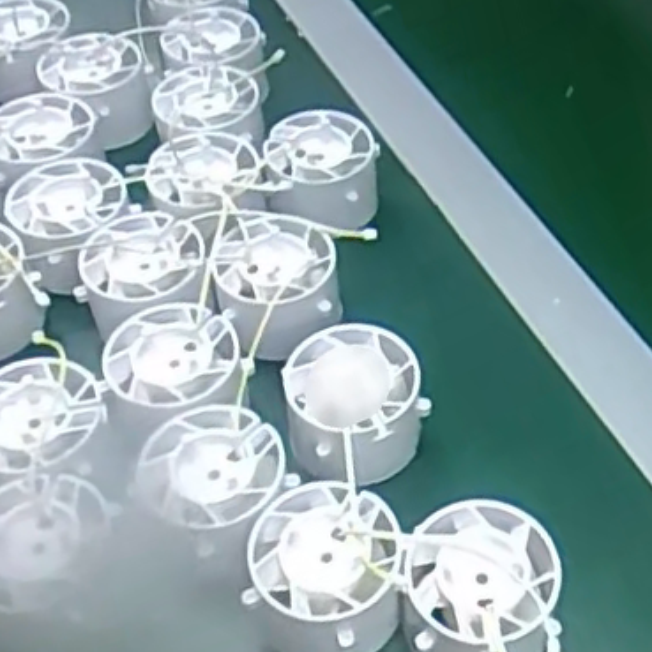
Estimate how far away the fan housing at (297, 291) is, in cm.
42.8
